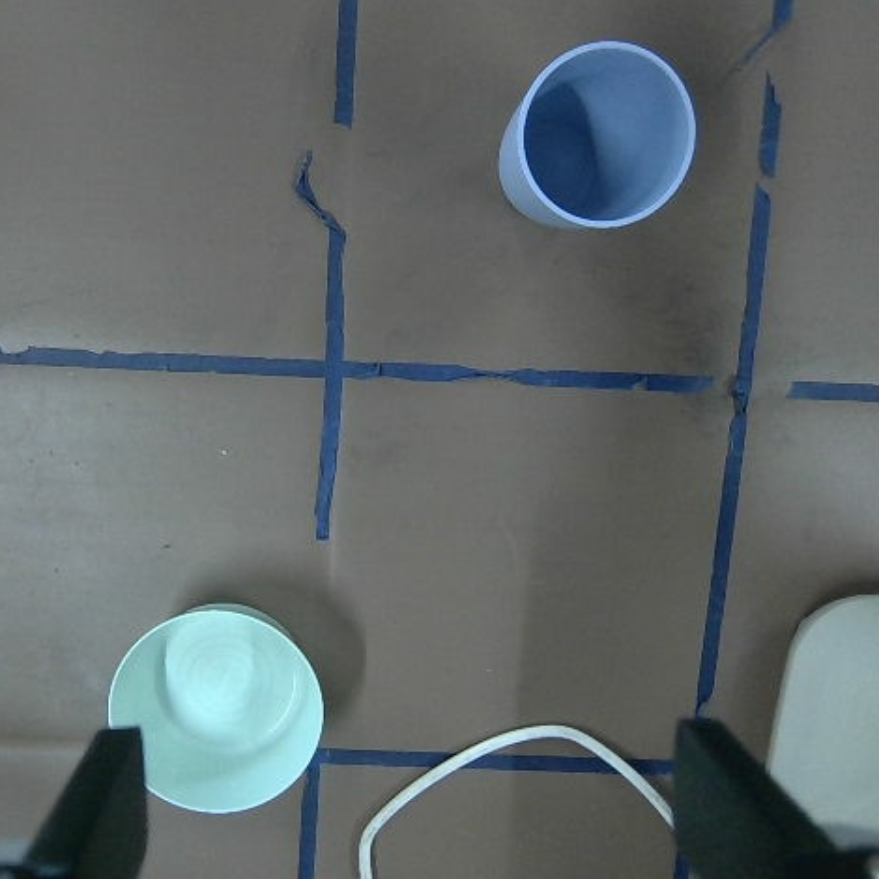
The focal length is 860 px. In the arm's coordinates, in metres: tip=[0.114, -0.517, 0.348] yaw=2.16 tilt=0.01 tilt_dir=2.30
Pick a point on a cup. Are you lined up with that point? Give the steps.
Cup: pixel (217, 687)
Spot straight below the gripper: (360, 475)
Offset right in the picture ≈ -0.088 m
Offset up in the picture ≈ -0.129 m
Picture right, in the arm's axes = (cos(yaw), sin(yaw)) = (cos(2.16), sin(2.16)) = (-0.556, 0.831)
Picture up, in the arm's axes = (-sin(yaw), cos(yaw)) = (-0.831, -0.556)
Move = offset right · picture right + offset up · picture up = -0.088 · (-0.556, 0.831) + (-0.129) · (-0.831, -0.556) = (0.156, -0.001) m
Target = tip + move = (0.114, -0.517) + (0.156, -0.001) = (0.270, -0.518) m
Distance to move = √(0.156² + (-0.001)²) = 0.156 m
Lined up (within 0.02 m)? 0.156 ≥ 0.02, so no
